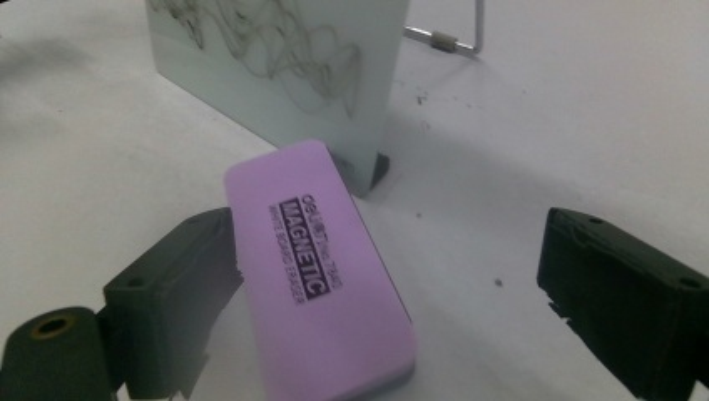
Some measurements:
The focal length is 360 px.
The distance separating the purple eraser at <321, 268> and pixel <203, 147> is roughly 13.4 cm.
Of pixel <169, 298> and the purple eraser at <321, 268>, the more remote from the camera is the purple eraser at <321, 268>.
Looking at pixel <576, 385> and pixel <57, 283>, the camera sits closer to pixel <576, 385>.
Between pixel <664, 69> and pixel <631, 353>, the one that lies farther from the camera is pixel <664, 69>.
Of pixel <382, 101> and pixel <203, 147>, the camera is farther from pixel <203, 147>.
Pixel <664, 69> lies at a distance from pixel <576, 385> of about 20.8 cm.
The straight-line distance between pixel <631, 353> and pixel <382, 101> is 11.8 cm.
